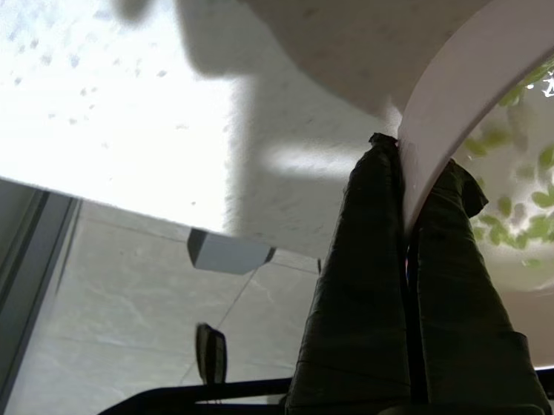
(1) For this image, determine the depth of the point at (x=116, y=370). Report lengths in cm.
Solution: Around 202.0 centimeters
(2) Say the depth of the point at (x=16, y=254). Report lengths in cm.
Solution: Around 92.8 centimeters
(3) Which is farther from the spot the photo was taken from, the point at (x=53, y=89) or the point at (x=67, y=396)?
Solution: The point at (x=67, y=396)
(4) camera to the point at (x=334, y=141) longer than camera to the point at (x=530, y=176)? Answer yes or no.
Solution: Yes
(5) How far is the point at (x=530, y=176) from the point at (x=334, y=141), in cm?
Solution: Around 7.5 centimeters
